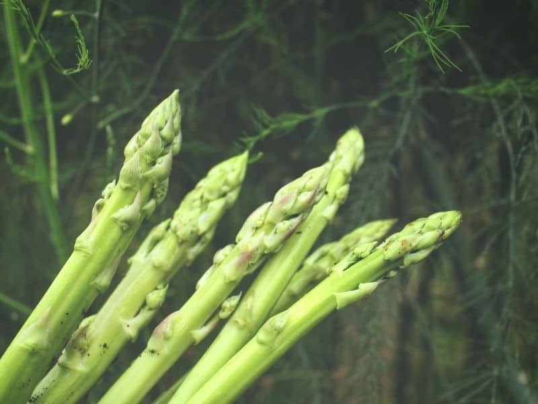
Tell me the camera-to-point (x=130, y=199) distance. 16.0 inches
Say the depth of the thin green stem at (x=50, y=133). 21.8 inches
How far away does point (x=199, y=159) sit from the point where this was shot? 24.3 inches
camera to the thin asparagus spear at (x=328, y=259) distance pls 17.6 inches
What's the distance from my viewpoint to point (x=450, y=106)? 23.4 inches
